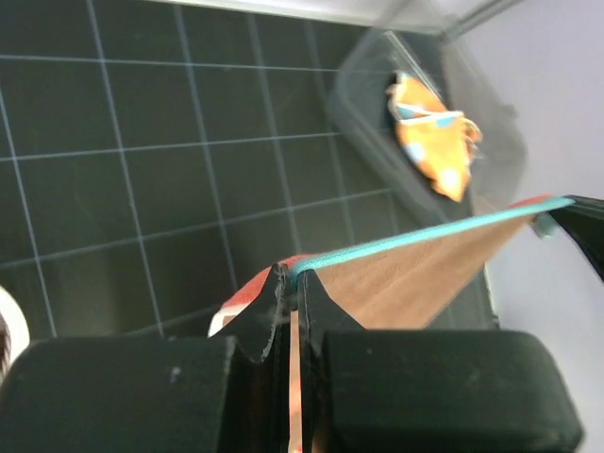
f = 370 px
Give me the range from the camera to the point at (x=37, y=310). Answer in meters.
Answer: Close to 0.387 m.
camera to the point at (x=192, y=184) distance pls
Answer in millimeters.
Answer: I'd say 485 mm.
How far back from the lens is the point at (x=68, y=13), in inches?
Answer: I'd say 16.8 in.
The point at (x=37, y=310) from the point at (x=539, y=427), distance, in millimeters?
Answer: Roughly 471 mm.
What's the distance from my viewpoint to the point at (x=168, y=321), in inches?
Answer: Depth: 17.9 in.
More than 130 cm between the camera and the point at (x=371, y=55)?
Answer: No.
